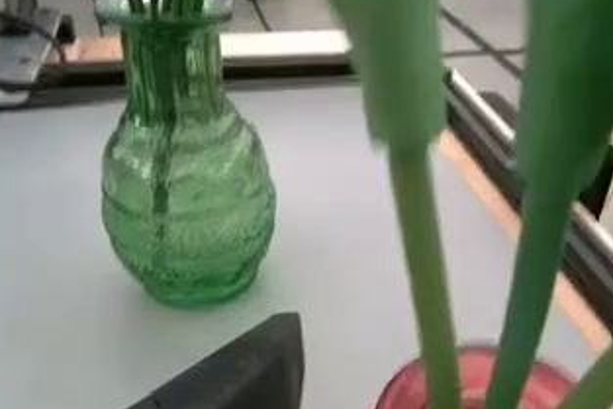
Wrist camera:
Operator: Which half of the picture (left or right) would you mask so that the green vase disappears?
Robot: Left
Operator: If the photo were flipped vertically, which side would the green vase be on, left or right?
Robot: Left
